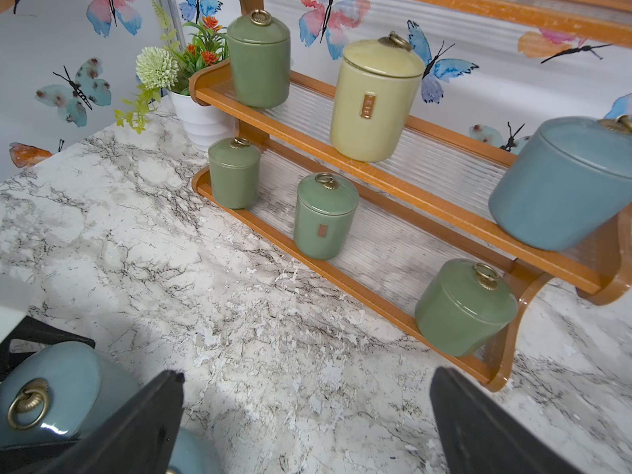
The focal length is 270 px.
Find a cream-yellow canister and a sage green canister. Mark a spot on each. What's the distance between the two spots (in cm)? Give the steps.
Cream-yellow canister: pixel (382, 66), depth ≈ 23.1 cm
Sage green canister: pixel (258, 33), depth ≈ 29.1 cm
Offset in the image plane ≈ 13.7 cm
Depth offset = 29.1 - 23.1 = 6.0 cm
Total distance = sqrt(offset in the image plane^2 + depth offset^2) = sqrt(13.7^2 + 6.0^2) = 15.0 cm
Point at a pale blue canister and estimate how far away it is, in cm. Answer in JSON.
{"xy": [587, 163], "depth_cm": 17.9}
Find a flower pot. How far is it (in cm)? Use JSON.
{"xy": [208, 124], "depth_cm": 46.9}
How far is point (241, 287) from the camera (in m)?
0.368
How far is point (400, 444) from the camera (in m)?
0.271
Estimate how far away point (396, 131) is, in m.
0.268
